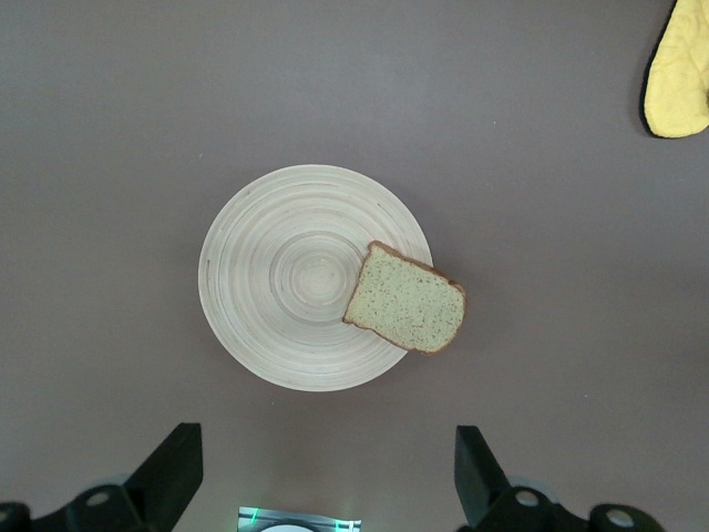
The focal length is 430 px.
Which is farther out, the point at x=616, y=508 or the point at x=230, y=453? The point at x=230, y=453
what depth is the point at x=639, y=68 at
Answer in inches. 20.3in
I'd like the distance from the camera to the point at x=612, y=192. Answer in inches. 21.8in
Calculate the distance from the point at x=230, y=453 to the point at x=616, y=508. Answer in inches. 25.6in
